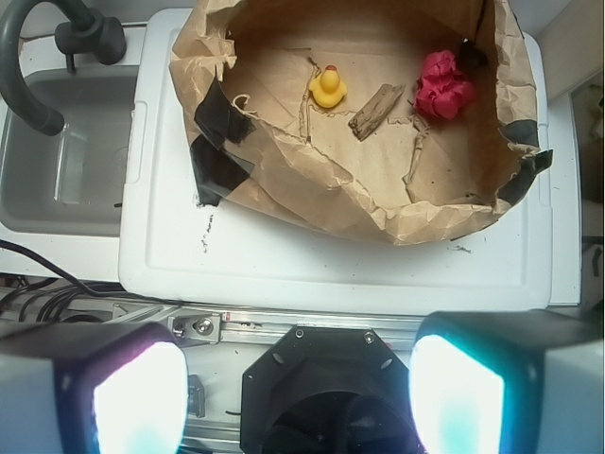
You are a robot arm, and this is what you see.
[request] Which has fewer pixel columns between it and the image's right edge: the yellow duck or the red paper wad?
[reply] The red paper wad.
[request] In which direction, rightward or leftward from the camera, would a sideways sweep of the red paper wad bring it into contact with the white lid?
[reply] Leftward.
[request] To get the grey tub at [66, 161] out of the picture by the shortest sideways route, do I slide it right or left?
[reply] Left.
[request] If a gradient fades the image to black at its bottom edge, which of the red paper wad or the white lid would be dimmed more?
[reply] The white lid.
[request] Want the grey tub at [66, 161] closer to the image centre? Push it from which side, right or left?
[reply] Left.
